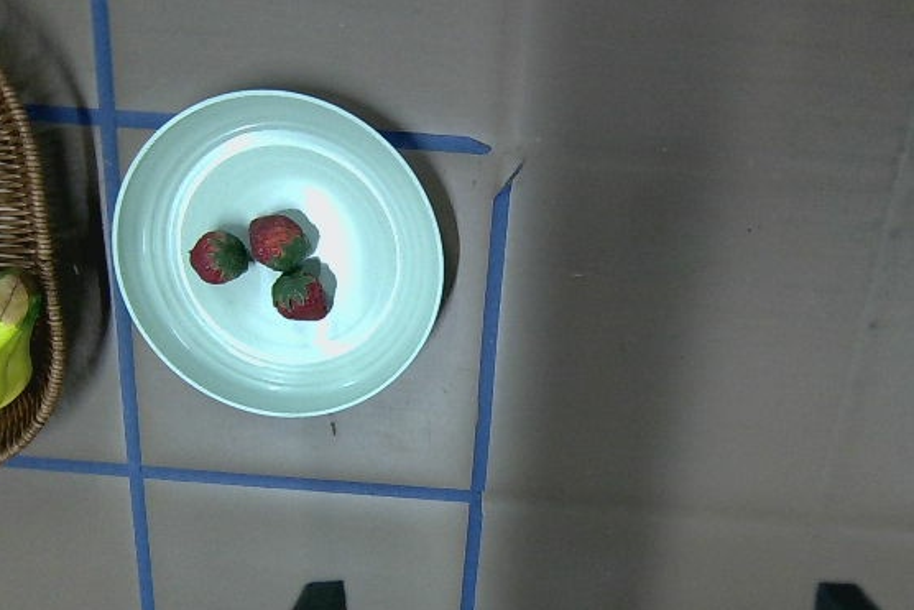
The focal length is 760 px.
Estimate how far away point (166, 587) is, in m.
0.557
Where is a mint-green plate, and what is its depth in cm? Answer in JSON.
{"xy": [245, 155], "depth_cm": 45.4}
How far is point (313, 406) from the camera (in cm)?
49.1
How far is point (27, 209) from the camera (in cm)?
46.2
